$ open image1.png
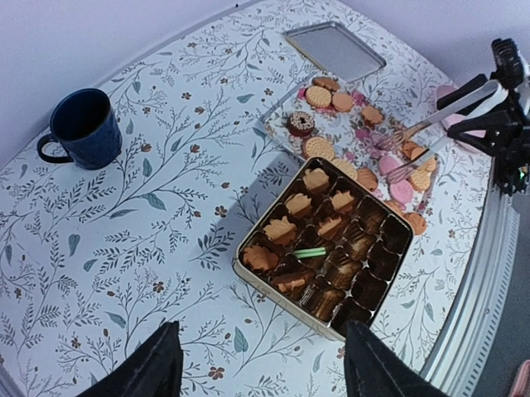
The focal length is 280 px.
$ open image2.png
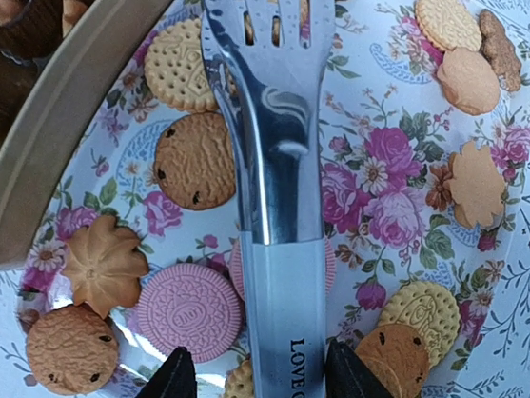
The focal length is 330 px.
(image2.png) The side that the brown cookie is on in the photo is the left.
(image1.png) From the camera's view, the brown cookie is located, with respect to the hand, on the right.
